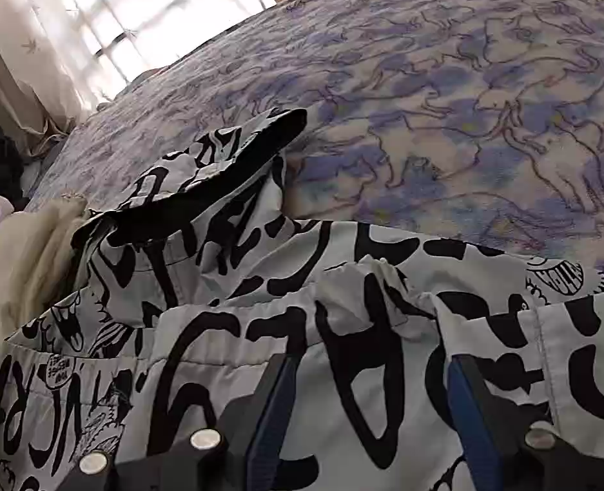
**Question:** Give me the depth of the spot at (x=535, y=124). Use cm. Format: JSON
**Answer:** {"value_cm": 28.3}

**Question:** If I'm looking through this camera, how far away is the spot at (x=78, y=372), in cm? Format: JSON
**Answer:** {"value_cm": 35.5}

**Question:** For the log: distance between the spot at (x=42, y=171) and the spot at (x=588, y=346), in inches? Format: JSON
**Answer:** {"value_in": 60.5}

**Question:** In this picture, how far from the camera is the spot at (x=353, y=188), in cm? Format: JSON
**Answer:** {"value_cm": 33.5}

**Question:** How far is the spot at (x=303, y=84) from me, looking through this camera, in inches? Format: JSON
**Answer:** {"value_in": 20.0}

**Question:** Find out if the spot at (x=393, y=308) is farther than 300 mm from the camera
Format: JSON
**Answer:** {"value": false}

